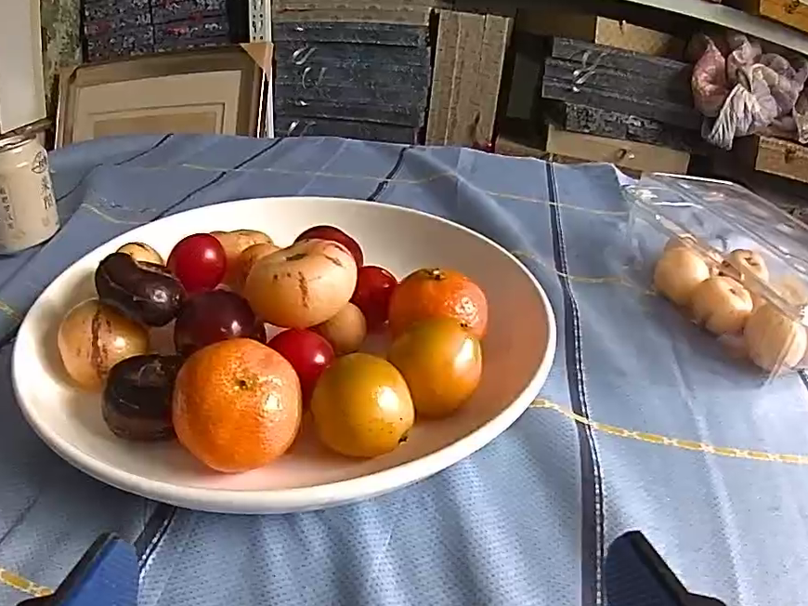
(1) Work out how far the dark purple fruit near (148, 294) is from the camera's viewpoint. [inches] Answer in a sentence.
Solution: The distance from the camera to the dark purple fruit near (148, 294) is 9.0 in.
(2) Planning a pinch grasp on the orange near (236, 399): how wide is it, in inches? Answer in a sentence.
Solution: Side to side, the width of the orange near (236, 399) is about 1.8 in.
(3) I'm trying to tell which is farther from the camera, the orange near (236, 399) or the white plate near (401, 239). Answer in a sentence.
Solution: Looking at the orange near (236, 399) and the white plate near (401, 239), the one further back is the white plate.
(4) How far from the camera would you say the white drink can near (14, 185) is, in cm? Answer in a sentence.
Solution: Measured from the camera, the white drink can near (14, 185) is 36.1 cm away.
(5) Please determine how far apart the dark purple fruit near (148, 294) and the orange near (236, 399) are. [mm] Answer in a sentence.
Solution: Measured in 3D, the distance from the dark purple fruit near (148, 294) to the orange near (236, 399) is 79 mm.
